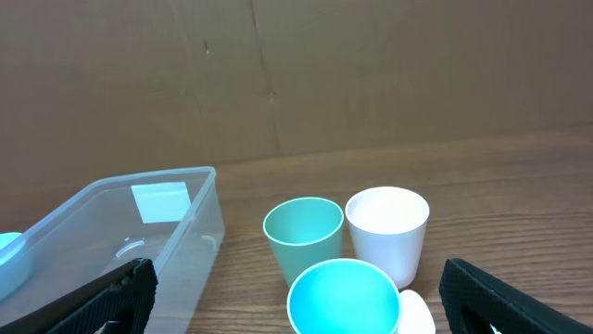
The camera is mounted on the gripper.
Operator: Which way is the teal bowl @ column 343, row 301 from the fingertips, left or right, and how far?
Robot: right by 3.9cm
Operator: Which direction and how far sideways to align the fingertips with the teal cup @ column 303, row 223?
Robot: right by 0.9cm
Operator: remaining gripper advance to the container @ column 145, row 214?
Robot: 28.8cm
Operator: sideways move needed to align with the container?
Robot: left by 21.6cm
Operator: How far to go forward till I'm level with the teal bowl?
Robot: 10.3cm
Operator: How much reach is still needed along the approach axis to get level with the teal cup @ column 303, row 223?
Robot: 20.4cm
